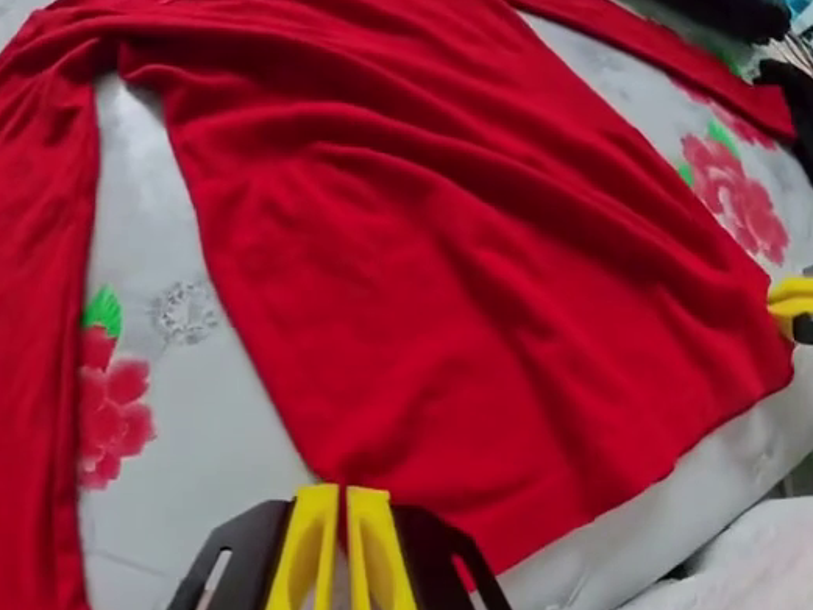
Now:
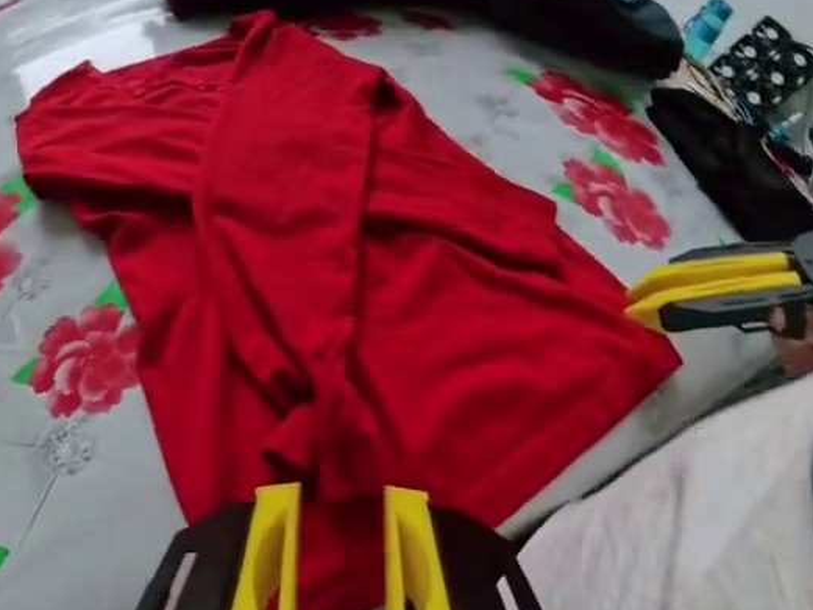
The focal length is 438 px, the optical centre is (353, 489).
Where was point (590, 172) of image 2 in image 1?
[708, 153]
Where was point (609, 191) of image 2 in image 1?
[728, 179]
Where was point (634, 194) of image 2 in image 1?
[751, 185]
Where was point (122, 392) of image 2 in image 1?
[122, 456]
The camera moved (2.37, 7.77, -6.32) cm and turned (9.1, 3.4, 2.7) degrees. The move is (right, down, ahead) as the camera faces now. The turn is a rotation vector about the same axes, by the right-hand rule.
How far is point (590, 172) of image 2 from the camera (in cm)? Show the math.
Same point in image 1: (708, 153)
Lens distortion: too large to triangulate
Depth by eye ≈ 35.8 cm
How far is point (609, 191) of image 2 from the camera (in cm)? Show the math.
Same point in image 1: (728, 179)
Lens distortion: too large to triangulate
Depth by eye ≈ 35.5 cm
